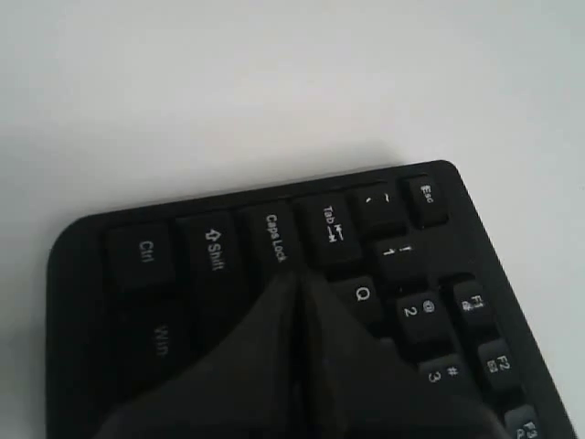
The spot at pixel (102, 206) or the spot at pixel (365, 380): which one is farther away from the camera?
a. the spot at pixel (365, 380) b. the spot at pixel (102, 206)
b
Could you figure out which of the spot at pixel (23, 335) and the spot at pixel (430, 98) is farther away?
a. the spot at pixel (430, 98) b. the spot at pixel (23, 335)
a
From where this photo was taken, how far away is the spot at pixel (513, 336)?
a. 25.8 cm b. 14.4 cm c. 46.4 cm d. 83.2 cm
b
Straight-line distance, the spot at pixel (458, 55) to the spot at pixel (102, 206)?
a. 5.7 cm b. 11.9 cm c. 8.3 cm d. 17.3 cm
d
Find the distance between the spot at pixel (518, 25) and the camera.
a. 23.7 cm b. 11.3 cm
a
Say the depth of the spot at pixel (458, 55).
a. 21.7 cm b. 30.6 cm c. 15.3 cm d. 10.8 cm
a
